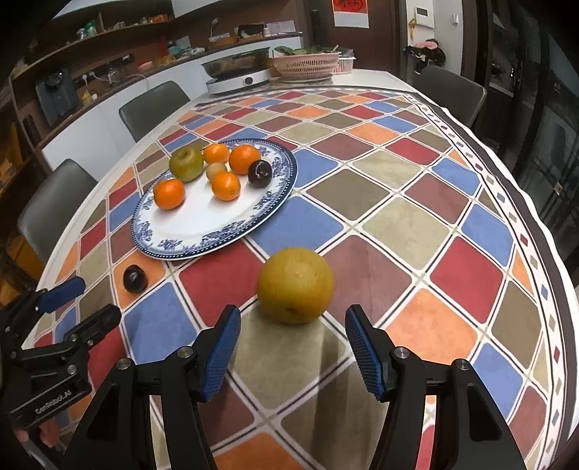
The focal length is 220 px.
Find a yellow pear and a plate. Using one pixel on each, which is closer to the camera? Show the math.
Yellow pear: at (295, 285), depth ≈ 12.0 cm
Plate: at (188, 231), depth ≈ 21.0 cm
Comparison: 12.0 < 21.0
Answer: yellow pear
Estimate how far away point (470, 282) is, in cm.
14.4
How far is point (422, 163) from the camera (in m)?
0.245
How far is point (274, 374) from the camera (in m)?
0.128
